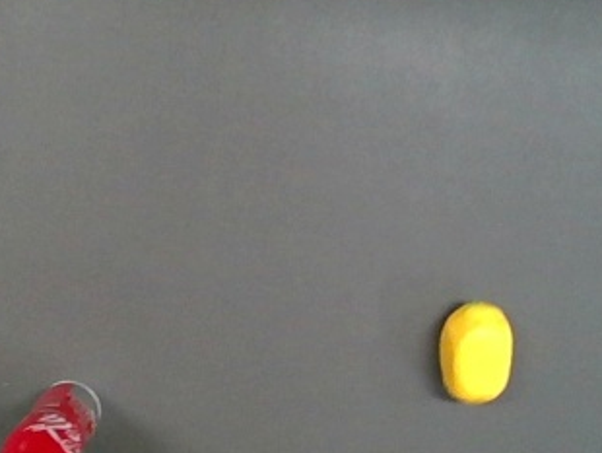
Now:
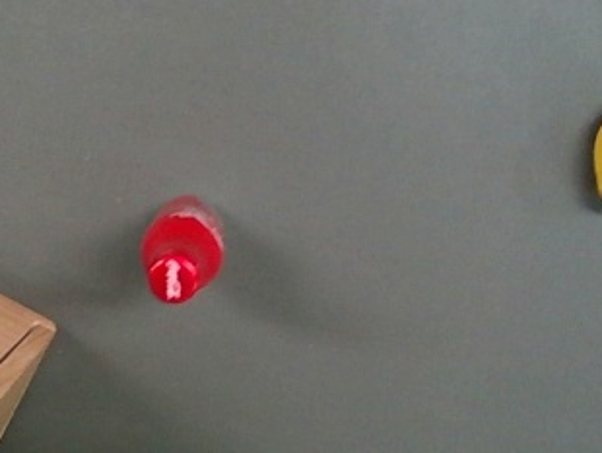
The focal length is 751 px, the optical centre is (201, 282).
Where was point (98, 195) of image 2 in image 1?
out of view
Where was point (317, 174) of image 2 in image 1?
[186, 364]
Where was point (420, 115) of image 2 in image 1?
[279, 315]
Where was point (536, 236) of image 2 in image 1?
[391, 423]
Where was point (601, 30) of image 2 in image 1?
[443, 241]
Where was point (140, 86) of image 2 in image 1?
[24, 285]
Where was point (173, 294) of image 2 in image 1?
out of view
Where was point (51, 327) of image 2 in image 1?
out of view
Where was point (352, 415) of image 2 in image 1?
out of view
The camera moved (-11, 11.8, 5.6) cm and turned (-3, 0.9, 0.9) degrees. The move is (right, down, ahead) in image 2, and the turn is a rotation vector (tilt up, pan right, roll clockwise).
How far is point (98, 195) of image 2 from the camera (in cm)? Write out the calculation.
In image 1: out of view, so can't triangulate
Depth by eye ~ 57.3 cm
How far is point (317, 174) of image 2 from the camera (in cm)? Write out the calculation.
In image 1: (186, 364)
Lens distortion: small
Corrected for the turn = (186, 364) rotated by (3, -0.9, -0.9) degrees = (175, 325)
Parallax in y = 325 - 174 = 151 px
Pixels from centre = 325 - 282 = 43 px
Depth = (focal length * move down - pixels from centre * move ahead) / parallax = (751 * 11.8 - 43 * 5.6) / 151 = (8861.8 - 240.8) / 151 = 8621 / 151 = 57.1 cm
